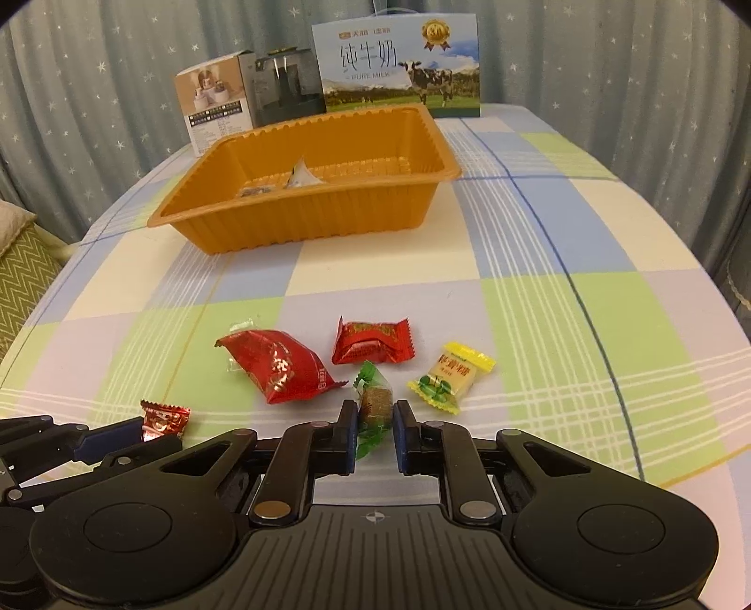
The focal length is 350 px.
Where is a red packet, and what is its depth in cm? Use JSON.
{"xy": [361, 341], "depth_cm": 20.1}
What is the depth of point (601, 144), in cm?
73.9
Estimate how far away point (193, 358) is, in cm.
23.2
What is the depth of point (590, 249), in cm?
26.2
